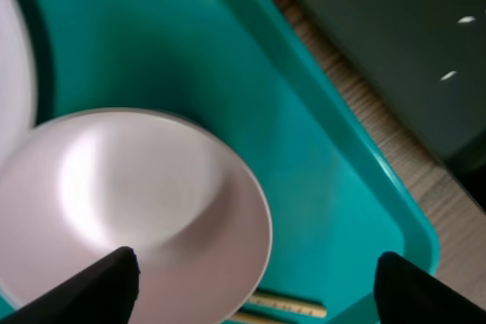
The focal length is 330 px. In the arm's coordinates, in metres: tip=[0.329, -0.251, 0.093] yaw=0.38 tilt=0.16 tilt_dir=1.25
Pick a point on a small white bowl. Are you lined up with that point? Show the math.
Small white bowl: at (120, 177)
Where the gripper would land: (243, 183)
Error right in the image ≈ -0.063 m
Error up in the image ≈ -0.008 m
Image right, in the arm's axes = (cos(yaw), sin(yaw)) = (cos(0.38), sin(0.38)) = (0.929, 0.371)
Image up, in the arm's axes = (-sin(yaw), cos(yaw)) = (-0.371, 0.929)
Move = error right × image right + error up × image up = -0.063 × (0.929, 0.371) + (-0.008) × (-0.371, 0.929) = (-0.056, -0.031) m
Goal = tip + move = (0.329, -0.251) + (-0.056, -0.031) = (0.273, -0.282) m
Distance to move = √((-0.056)² + (-0.031)²) = 0.064 m
Lined up (within 0.02 m)? 0.064 ≥ 0.02, so no
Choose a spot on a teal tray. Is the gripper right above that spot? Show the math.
Teal tray: at (170, 39)
Where the gripper would land: (243, 183)
Error right in the image ≈ -0.033 m
Error up in the image ≈ 0.061 m
Image right, in the arm's axes = (cos(yaw), sin(yaw)) = (cos(0.38), sin(0.38)) = (0.929, 0.371)
Image up, in the arm's axes = (-sin(yaw), cos(yaw)) = (-0.371, 0.929)
Move = error right × image right + error up × image up = -0.033 × (0.929, 0.371) + 0.061 × (-0.371, 0.929) = (-0.053, 0.044) m
Goal = tip + move = (0.329, -0.251) + (-0.053, 0.044) = (0.276, -0.207) m
Distance to move = √((-0.053)² + 0.044²) = 0.069 m
Lined up (within 0.02 m)? 0.069 ≥ 0.02, so no
